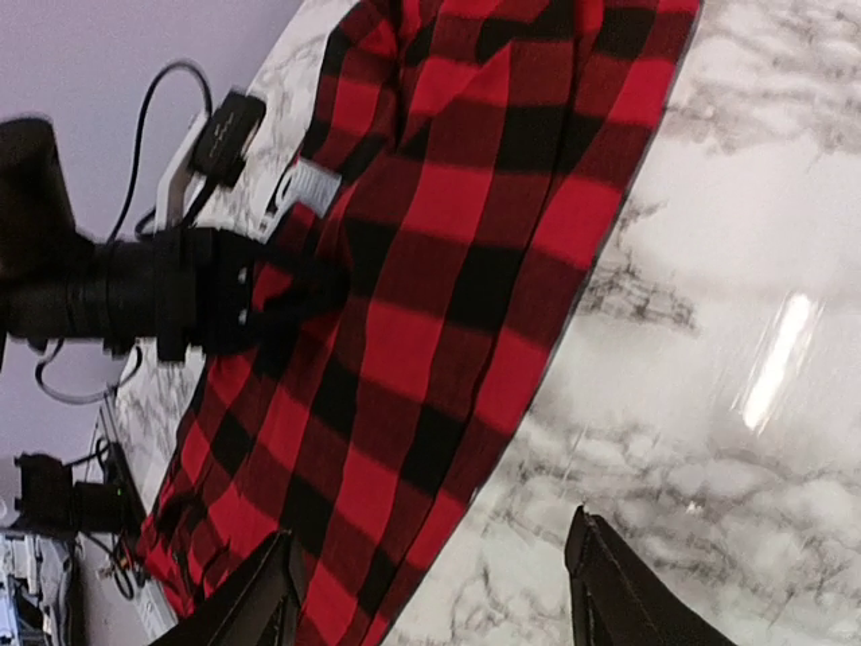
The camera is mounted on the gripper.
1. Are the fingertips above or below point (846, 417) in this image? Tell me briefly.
The fingertips appear below point (846, 417) in the image.
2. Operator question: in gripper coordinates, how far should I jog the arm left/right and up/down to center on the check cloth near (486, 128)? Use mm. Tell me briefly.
It's 34 millimeters to the right and 78 millimeters up.
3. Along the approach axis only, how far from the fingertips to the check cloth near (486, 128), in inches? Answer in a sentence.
For the fingertips to be even with the check cloth near (486, 128), the arm must advance 7.0 inches.
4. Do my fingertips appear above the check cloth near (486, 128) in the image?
No.
